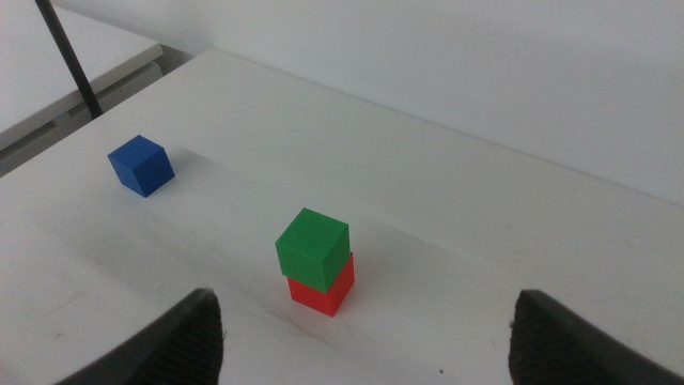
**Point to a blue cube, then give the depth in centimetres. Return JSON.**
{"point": [140, 165], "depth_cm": 59}

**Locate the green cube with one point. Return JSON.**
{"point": [313, 244]}

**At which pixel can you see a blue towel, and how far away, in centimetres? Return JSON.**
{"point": null, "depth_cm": null}

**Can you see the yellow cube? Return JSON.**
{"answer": false}

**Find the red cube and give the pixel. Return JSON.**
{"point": [329, 301]}

